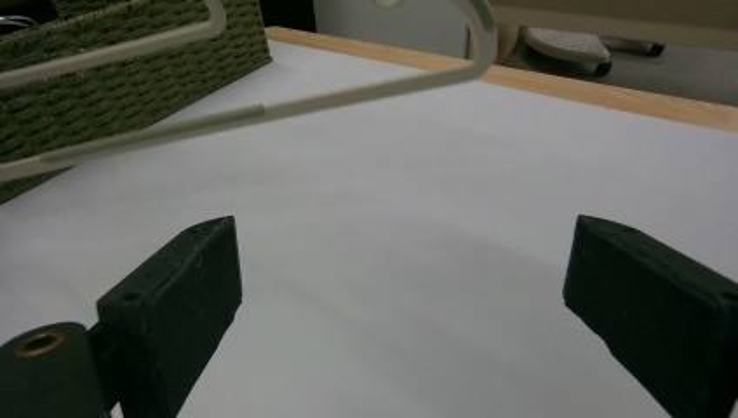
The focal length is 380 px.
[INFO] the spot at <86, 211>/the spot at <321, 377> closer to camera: The spot at <321, 377>.
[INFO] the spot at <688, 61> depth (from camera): 65.4in.
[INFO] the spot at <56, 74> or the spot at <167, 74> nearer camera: The spot at <56, 74>.
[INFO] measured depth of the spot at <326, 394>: 7.9in.
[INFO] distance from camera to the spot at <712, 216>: 10.4in.
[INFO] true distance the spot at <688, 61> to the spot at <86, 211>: 87.7in.
